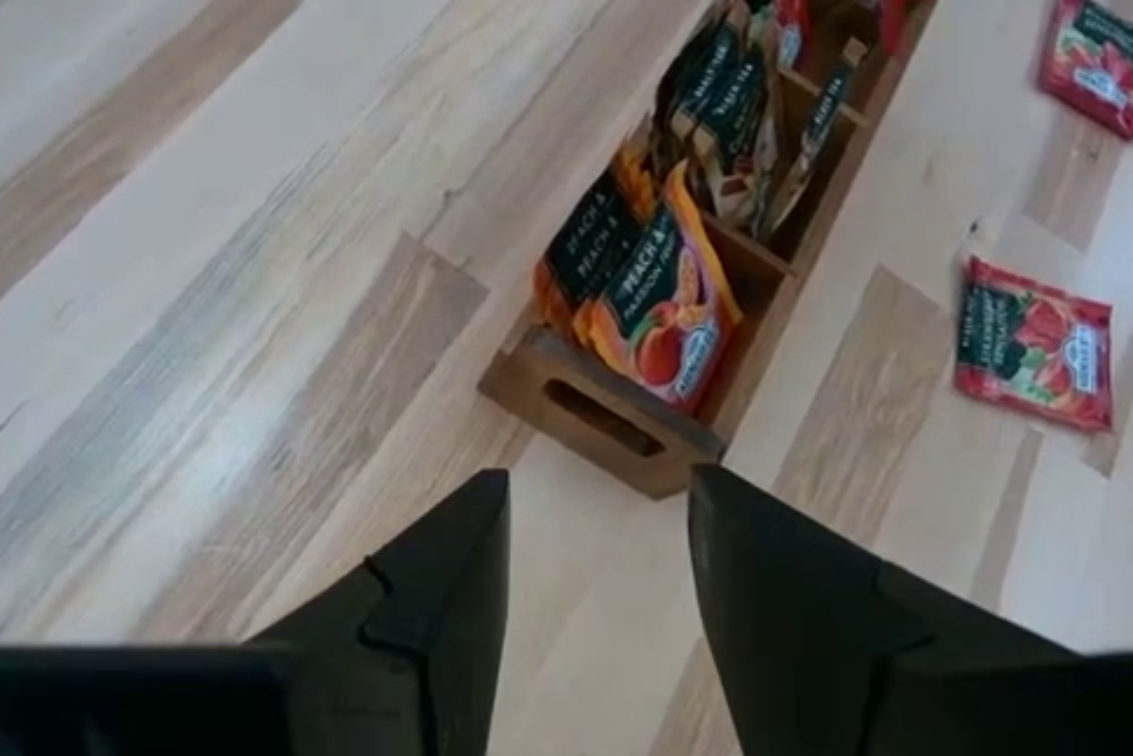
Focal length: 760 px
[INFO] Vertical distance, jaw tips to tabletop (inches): 6.3
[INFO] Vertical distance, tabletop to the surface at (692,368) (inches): 1.5
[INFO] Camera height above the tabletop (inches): 10.5
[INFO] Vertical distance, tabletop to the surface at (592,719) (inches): 0.0
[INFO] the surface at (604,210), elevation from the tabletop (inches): 2.4
